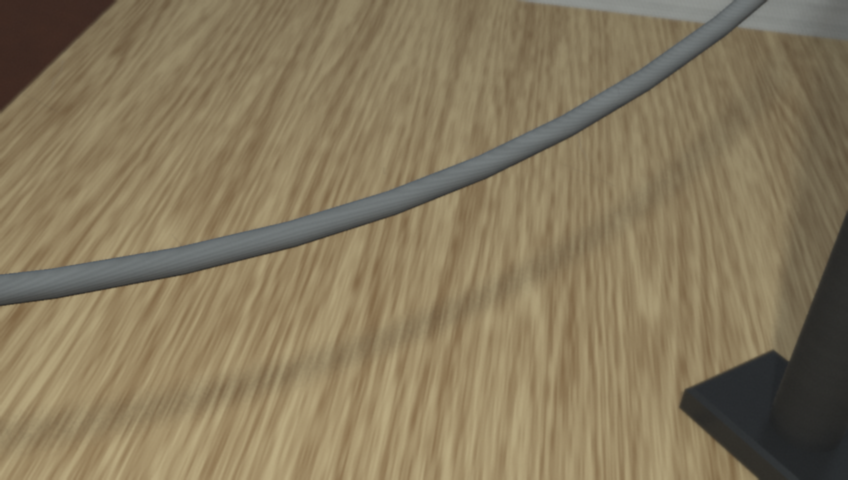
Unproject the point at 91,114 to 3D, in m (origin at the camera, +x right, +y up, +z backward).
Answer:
(-0.202, 0.076, -0.603)

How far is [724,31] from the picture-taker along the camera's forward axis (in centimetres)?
23.9

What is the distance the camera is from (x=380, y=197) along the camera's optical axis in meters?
0.21

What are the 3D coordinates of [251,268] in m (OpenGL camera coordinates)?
(-0.085, -0.014, -0.491)

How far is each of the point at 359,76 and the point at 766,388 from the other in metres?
0.36

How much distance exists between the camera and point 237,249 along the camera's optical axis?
0.633 feet

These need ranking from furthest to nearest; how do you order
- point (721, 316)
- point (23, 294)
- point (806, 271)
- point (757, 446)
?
point (806, 271) → point (721, 316) → point (757, 446) → point (23, 294)

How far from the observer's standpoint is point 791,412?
393 mm

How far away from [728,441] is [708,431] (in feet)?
0.04

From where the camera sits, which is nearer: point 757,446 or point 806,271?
point 757,446

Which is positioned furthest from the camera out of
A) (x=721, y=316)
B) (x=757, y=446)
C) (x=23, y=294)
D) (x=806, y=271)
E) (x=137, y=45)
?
(x=137, y=45)

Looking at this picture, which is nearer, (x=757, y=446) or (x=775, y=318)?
(x=757, y=446)

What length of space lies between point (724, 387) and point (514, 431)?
92 millimetres

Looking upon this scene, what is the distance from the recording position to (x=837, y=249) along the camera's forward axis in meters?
0.36

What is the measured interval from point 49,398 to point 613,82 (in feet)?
1.45

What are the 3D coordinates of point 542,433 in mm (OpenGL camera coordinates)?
(49, -81, -414)

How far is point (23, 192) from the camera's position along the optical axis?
20.86 inches

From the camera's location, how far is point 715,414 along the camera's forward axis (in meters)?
0.41

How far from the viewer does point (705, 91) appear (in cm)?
69.5

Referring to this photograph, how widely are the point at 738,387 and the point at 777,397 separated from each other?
24 millimetres

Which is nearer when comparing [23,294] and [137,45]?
[23,294]

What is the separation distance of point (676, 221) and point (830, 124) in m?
0.19

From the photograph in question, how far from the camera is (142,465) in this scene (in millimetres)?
384
